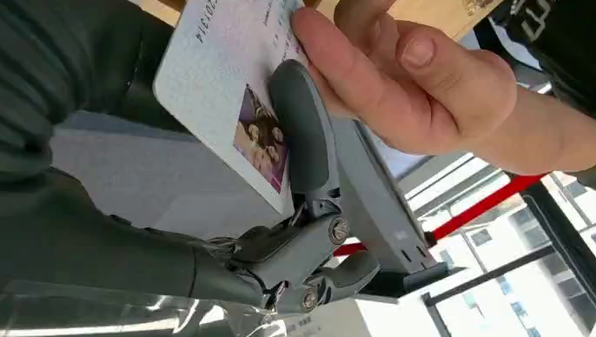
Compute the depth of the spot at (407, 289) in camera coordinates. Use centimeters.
106.1
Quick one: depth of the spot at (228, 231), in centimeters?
281.0
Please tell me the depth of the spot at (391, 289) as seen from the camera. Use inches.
42.7
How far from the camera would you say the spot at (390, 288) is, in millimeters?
1089
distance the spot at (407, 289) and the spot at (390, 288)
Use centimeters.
5.2
